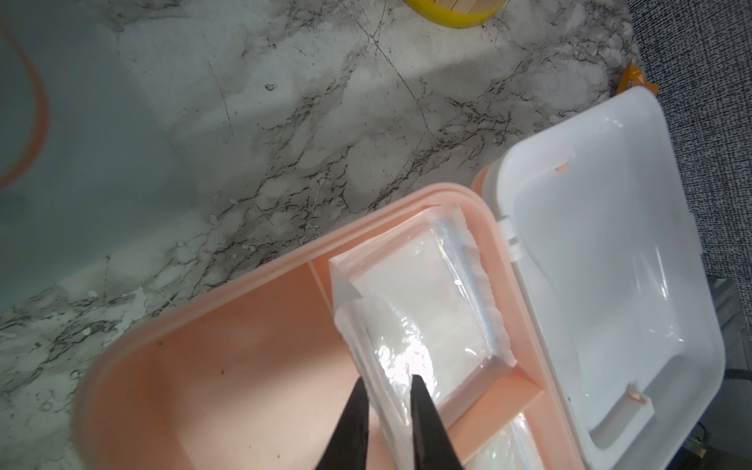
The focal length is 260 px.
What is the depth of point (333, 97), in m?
0.22
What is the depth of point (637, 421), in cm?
15.9
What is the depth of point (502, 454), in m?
0.13
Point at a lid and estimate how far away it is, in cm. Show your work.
Location: (583, 194)
Endpoints: (560, 123), (683, 439)
Size in the image = √((683 − 560)² + (439 − 123)²) = 339 px
Physical size ≈ 19.5 cm
Depth = focal length × physical size ÷ size in the image = 260 × 19.5 ÷ 339 = 15.0 cm
